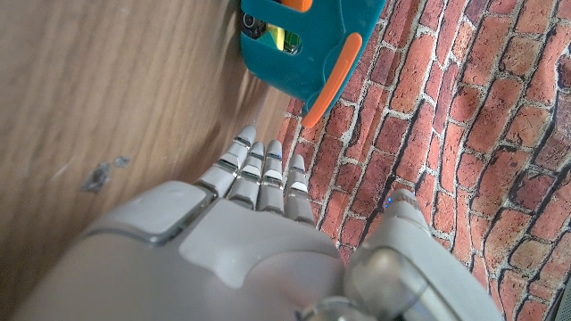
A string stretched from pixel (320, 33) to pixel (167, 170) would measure 139 mm.
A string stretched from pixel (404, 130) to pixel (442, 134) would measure 130 mm.
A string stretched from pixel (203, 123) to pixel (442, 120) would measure 623 mm.
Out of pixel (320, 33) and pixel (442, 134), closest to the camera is pixel (320, 33).
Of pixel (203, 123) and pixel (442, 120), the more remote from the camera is pixel (442, 120).
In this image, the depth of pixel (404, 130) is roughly 507 mm.
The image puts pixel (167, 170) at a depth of 141 mm.
